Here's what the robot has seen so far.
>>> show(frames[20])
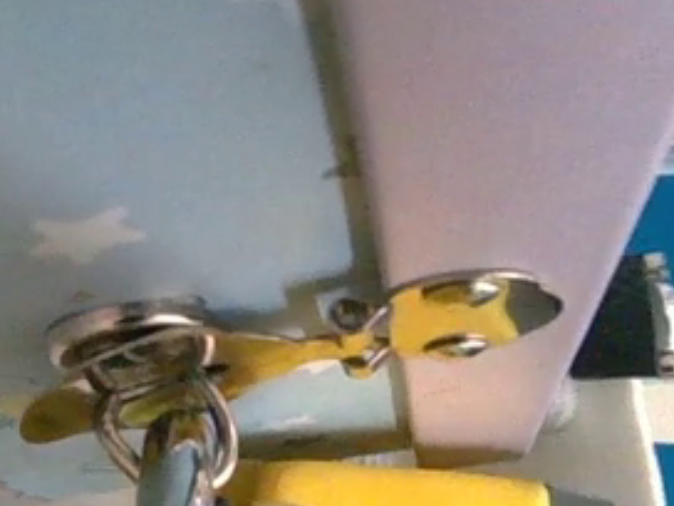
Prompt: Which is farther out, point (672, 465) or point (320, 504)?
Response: point (672, 465)

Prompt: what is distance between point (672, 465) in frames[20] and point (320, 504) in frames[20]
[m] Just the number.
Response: 0.68

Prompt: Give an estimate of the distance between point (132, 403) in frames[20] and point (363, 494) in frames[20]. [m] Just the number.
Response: 0.05

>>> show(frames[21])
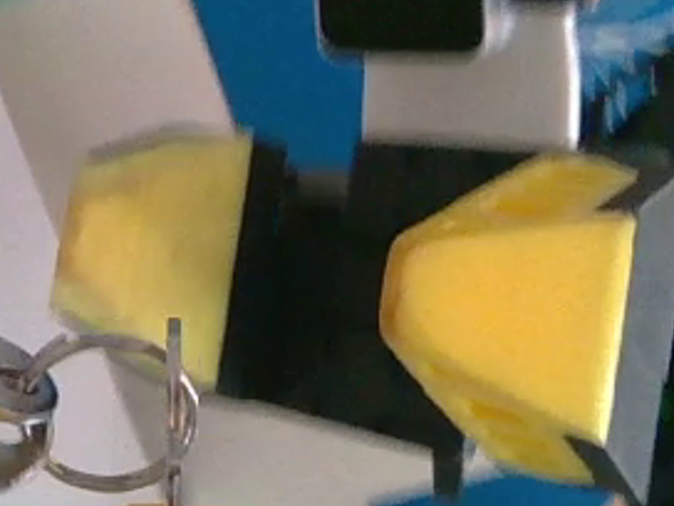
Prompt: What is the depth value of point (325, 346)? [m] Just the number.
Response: 0.23

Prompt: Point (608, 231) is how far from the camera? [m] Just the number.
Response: 0.15

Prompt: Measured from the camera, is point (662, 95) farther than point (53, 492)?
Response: No

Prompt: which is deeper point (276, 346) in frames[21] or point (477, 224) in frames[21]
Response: point (276, 346) in frames[21]

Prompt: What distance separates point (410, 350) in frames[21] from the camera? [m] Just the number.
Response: 0.14

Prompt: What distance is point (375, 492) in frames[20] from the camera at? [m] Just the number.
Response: 0.12

